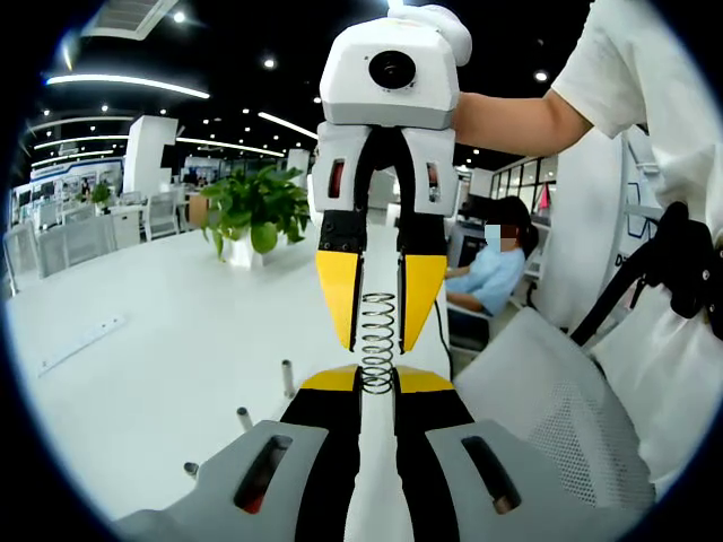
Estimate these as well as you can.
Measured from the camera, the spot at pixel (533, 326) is 231mm away.
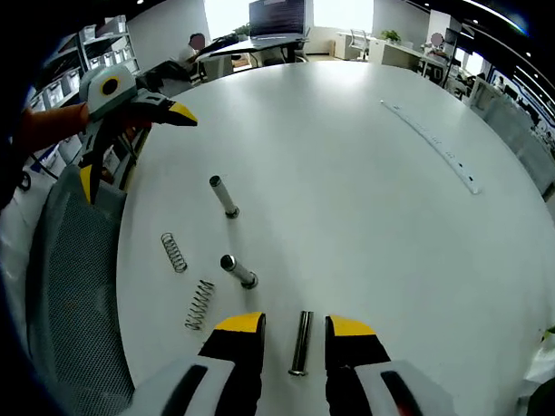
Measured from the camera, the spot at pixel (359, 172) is 235mm away.
